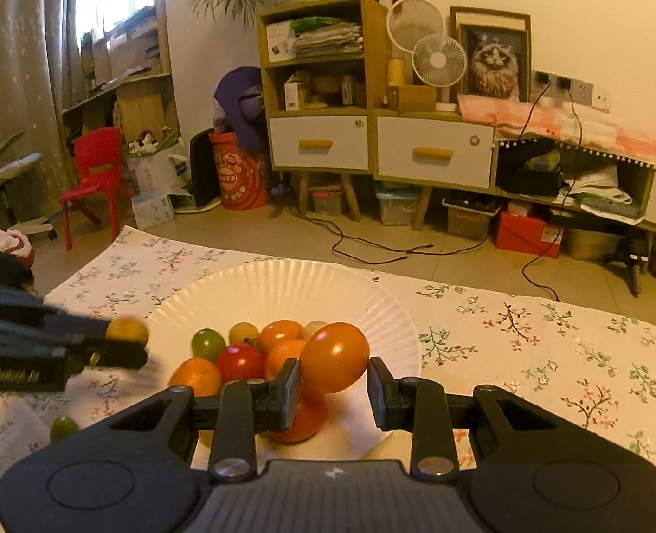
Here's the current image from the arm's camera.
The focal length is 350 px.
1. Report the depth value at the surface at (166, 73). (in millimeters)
Approx. 1481 millimeters
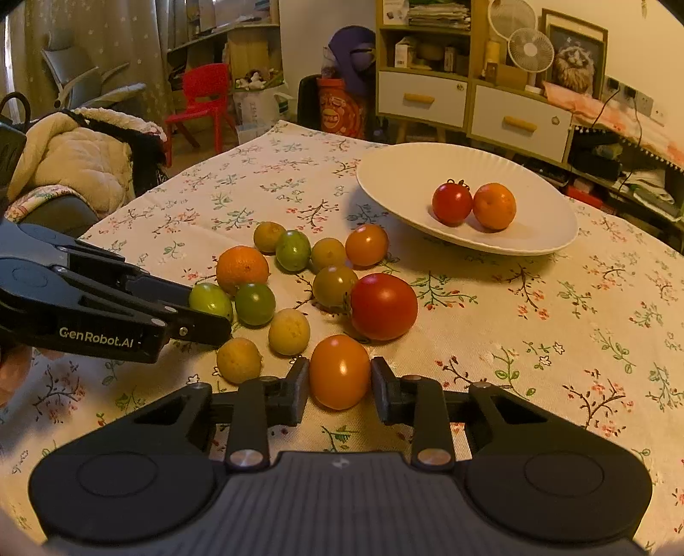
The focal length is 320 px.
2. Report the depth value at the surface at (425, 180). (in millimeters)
Approx. 310 millimeters
